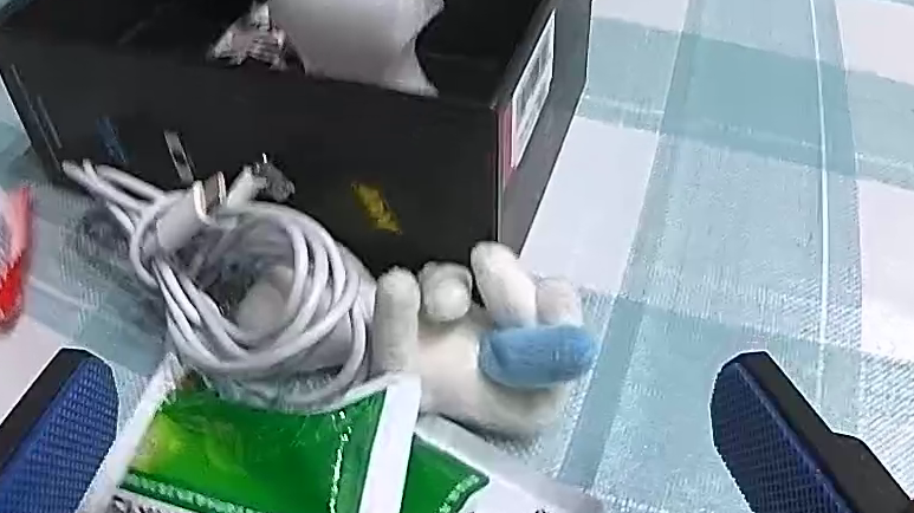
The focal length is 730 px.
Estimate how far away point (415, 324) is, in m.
0.164
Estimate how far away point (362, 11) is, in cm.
15.9
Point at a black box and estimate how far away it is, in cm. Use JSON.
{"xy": [108, 67], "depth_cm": 19.1}
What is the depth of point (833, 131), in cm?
24.4
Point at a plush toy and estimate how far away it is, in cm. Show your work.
Location: (496, 365)
Edges: (379, 283), (569, 386)
Apparent span = √((569 - 379)² + (386 - 283)²) = 216 px
True span ≈ 4.8 cm
Depth = focal length × true span / apparent span = 730 × 4.8 / 216 = 16.2 cm
